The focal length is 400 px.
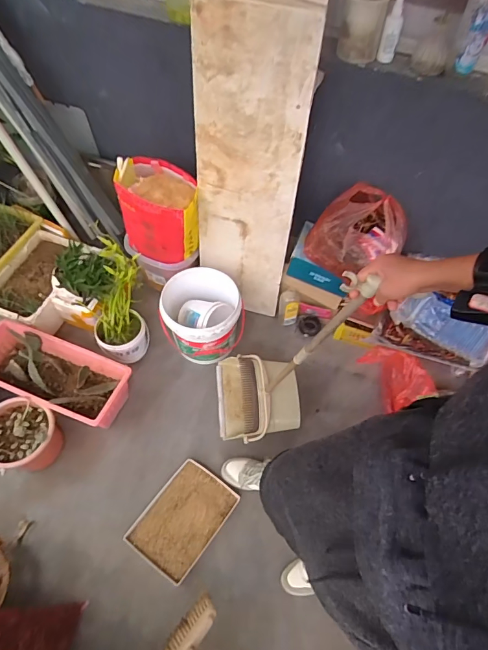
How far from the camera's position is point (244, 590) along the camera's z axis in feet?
3.436

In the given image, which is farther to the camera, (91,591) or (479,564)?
(91,591)

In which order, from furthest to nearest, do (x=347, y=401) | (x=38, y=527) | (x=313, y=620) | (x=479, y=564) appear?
(x=347, y=401) → (x=38, y=527) → (x=313, y=620) → (x=479, y=564)

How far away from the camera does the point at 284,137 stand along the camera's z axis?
1.124m

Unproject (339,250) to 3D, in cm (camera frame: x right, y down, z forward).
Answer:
(28.7, -21.8, 118.5)

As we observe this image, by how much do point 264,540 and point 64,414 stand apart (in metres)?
0.702

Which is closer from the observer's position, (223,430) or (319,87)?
(319,87)

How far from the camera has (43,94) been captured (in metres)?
1.356

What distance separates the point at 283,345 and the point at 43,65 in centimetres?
114.2

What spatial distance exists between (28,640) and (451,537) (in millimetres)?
1026

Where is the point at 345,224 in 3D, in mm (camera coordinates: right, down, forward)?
(300, -292, 1179)

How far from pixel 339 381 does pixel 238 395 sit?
0.393 m

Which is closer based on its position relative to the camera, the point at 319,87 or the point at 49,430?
the point at 319,87

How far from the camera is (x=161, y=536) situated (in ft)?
3.684

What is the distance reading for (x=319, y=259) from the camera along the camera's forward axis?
127.8cm

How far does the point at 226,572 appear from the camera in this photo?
42.38 inches

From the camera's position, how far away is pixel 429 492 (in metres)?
0.289

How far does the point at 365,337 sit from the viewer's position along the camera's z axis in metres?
1.470

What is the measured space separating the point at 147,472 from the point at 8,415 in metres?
0.445

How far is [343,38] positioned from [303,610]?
1.472 metres

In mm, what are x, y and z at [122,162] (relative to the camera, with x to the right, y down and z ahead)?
(-367, -490, 1283)

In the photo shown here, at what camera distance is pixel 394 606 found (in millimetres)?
346

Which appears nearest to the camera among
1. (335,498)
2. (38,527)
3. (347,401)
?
(335,498)
